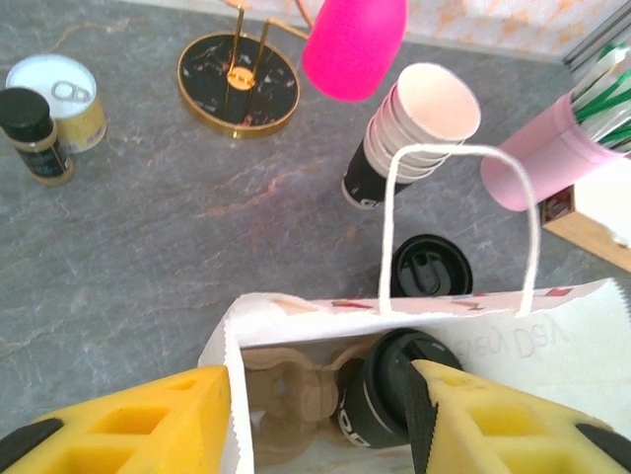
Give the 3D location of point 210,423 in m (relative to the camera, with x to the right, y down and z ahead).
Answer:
(-0.021, 0.039, 0.081)

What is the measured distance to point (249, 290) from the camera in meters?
0.423

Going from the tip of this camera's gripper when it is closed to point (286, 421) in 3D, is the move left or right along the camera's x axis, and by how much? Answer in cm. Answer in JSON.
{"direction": "left", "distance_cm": 2.4}

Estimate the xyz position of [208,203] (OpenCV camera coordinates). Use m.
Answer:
(-0.117, -0.039, 0.444)

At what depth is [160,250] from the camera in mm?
410

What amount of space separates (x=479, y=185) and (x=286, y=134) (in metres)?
0.303

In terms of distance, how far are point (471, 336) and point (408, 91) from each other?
223 millimetres

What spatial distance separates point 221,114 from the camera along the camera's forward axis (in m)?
0.469

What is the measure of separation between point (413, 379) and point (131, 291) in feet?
1.195

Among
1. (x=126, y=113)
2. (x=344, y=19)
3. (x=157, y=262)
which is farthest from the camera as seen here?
(x=126, y=113)

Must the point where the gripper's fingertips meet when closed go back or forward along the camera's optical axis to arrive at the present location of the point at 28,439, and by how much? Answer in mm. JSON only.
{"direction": "back", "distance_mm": 33}

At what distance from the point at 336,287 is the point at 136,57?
1.248ft

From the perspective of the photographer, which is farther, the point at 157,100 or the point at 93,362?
the point at 157,100

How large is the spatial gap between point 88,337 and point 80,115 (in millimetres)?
215

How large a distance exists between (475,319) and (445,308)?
128 millimetres

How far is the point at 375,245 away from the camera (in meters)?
0.491

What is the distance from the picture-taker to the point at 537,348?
25.6 centimetres

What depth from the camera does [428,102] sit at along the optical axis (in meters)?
0.359

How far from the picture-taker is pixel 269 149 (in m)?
0.495

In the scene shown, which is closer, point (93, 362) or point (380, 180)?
point (93, 362)

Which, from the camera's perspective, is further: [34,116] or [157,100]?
[157,100]

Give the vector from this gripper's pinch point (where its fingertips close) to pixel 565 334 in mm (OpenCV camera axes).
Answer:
(156, 25, 144)

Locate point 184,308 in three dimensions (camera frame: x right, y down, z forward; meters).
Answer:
(-0.129, 0.072, 0.396)

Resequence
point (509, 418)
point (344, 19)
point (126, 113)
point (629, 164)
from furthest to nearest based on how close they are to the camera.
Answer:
point (629, 164)
point (126, 113)
point (344, 19)
point (509, 418)

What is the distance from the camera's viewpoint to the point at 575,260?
1.937ft

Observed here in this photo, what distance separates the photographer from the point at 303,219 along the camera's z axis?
0.473 metres

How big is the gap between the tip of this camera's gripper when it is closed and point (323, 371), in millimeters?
277
